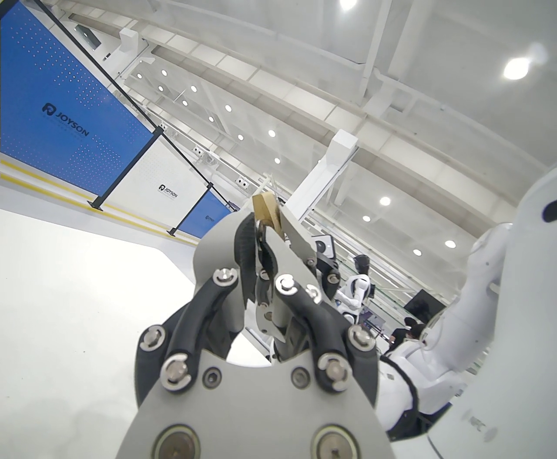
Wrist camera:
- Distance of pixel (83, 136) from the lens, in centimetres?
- Maybe 174.1 cm.
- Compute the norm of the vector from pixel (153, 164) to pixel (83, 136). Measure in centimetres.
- Around 79.2 cm, point to point.
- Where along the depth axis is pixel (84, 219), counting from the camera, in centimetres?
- The depth is 179.7 cm.
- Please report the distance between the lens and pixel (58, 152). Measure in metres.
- Its depth is about 1.657 m.
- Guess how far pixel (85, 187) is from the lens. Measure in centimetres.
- I'd estimate 202.8 cm.
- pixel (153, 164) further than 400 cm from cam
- no
